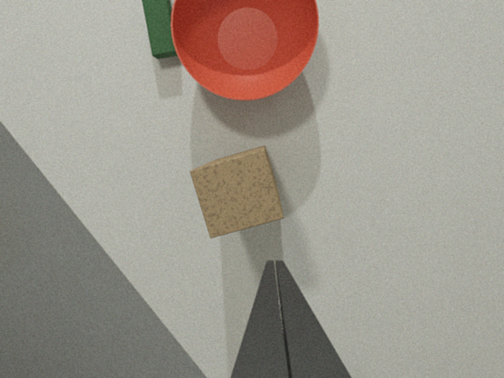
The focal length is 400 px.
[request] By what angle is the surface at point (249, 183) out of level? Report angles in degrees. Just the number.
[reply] 0
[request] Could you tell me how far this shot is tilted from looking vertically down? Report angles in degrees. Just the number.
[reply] 8
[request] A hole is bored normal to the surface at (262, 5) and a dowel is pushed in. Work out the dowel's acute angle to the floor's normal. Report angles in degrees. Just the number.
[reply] 36
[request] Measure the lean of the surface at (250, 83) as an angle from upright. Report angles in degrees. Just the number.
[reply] 47
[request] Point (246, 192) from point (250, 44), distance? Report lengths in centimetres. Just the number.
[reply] 19.7
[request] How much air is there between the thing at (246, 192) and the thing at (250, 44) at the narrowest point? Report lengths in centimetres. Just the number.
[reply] 4.5
